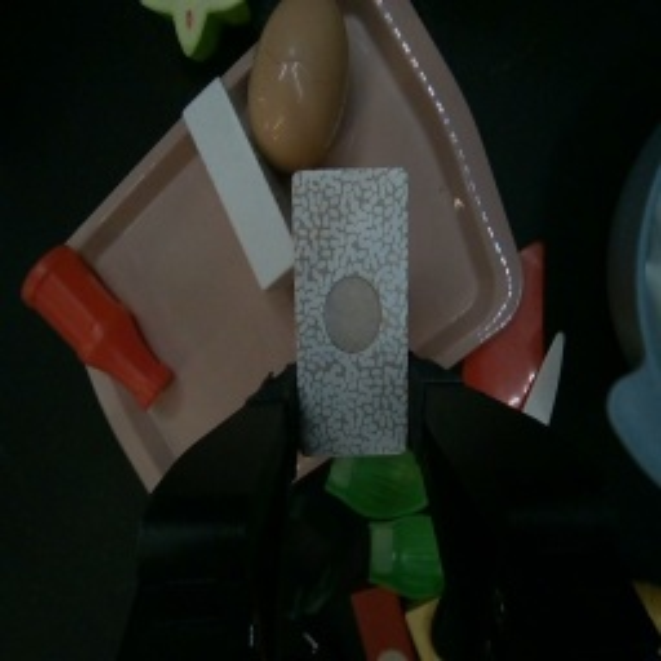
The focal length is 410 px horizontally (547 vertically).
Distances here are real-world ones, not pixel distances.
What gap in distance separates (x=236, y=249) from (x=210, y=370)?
0.157 ft

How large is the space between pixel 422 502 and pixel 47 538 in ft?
0.700

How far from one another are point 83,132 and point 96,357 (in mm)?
90

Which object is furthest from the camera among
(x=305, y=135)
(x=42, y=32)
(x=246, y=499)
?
(x=42, y=32)

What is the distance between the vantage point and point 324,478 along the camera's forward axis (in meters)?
0.201

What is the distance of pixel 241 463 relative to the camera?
0.276 feet

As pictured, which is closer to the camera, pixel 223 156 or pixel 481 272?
pixel 223 156

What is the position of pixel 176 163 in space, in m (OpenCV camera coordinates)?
(-0.074, -0.061, 0.194)

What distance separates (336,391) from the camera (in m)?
0.125

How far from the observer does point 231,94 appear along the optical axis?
0.152m

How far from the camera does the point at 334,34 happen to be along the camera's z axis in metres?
0.143

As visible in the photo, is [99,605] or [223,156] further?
[99,605]

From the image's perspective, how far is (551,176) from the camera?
0.562 feet

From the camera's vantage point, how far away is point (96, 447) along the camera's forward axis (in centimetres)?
22.3

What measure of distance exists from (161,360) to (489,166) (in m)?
0.170

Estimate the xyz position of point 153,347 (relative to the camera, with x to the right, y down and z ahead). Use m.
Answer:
(-0.091, 0.006, 0.208)

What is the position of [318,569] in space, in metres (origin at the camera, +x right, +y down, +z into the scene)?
(-0.006, 0.090, 0.205)

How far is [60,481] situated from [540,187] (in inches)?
10.77

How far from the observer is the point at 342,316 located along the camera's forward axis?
122mm

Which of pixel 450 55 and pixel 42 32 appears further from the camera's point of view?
pixel 42 32

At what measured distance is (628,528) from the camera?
0.577 ft

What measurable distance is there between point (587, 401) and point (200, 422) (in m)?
0.182

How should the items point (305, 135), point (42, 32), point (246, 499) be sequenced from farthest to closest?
point (42, 32) > point (305, 135) > point (246, 499)
